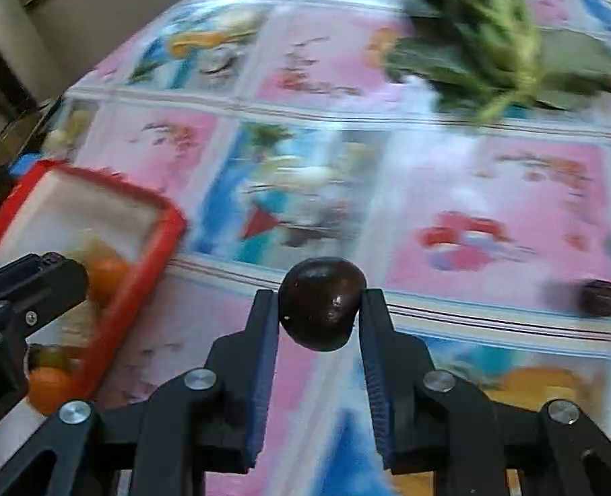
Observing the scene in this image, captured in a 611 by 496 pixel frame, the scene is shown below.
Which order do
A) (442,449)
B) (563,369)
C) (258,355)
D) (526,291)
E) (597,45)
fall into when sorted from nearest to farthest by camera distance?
(442,449) < (258,355) < (563,369) < (526,291) < (597,45)

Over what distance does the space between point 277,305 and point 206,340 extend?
0.399ft

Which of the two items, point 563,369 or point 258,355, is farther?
point 563,369

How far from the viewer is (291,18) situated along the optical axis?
336 mm

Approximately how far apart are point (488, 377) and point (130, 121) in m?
0.335

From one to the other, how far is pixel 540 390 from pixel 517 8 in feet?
0.878

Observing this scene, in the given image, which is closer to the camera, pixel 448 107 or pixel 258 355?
pixel 258 355

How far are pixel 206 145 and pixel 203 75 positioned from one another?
0.075m

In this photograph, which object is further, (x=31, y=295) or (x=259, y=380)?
(x=31, y=295)

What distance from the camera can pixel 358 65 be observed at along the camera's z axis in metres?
0.307

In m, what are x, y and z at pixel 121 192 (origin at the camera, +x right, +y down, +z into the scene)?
(-0.138, -0.038, 0.287)

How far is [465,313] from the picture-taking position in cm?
18.4

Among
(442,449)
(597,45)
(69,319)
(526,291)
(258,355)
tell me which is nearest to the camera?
(442,449)

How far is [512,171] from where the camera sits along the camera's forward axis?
216 mm

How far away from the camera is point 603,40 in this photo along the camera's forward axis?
0.252 meters

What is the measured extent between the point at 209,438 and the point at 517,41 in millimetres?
287

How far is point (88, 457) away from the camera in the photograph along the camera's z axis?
0.060 metres

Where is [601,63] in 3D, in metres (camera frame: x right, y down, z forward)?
(0.225, -0.133, 0.232)

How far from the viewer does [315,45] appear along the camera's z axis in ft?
1.053

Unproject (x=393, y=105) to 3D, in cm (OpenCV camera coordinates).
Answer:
(6.3, -10.1, 27.8)

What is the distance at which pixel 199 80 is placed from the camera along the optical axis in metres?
0.327

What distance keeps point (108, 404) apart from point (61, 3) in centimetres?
179.9

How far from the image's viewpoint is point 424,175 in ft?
0.770
